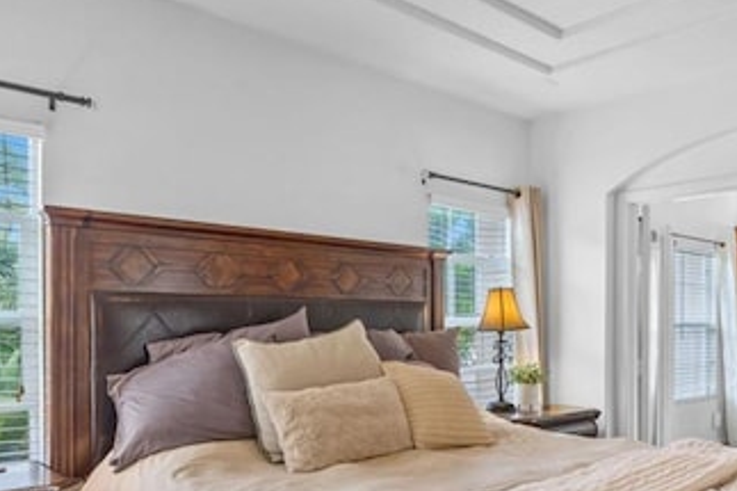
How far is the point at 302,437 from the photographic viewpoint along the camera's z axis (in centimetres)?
233

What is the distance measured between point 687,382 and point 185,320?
14.6 feet

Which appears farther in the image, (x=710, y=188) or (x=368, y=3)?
(x=710, y=188)

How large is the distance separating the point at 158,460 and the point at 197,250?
109 cm

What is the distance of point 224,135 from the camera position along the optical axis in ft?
11.4

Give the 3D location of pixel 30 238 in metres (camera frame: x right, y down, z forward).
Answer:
(-1.28, -0.01, 2.96)

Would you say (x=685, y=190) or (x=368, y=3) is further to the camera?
(x=685, y=190)

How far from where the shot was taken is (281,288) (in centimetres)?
340

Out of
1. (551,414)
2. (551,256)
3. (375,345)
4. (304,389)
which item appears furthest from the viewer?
(551,256)

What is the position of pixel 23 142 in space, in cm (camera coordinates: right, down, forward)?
(-130, -37, 299)

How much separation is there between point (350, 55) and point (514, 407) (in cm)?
216

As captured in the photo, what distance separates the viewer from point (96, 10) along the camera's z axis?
3.19 metres

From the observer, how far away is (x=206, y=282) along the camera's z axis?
319 cm

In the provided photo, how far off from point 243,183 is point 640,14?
6.55ft

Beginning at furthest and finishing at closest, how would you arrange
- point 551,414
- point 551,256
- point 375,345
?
1. point 551,256
2. point 551,414
3. point 375,345

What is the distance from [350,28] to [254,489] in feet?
7.63

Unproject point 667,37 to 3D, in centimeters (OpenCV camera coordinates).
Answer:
(146, -100, 352)

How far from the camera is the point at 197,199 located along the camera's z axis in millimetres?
3363

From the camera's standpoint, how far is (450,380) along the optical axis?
9.48 feet

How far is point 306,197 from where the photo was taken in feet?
12.3

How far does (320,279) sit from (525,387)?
5.12 ft

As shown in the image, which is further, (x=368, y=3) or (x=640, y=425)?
(x=640, y=425)

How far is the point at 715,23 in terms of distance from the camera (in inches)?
132
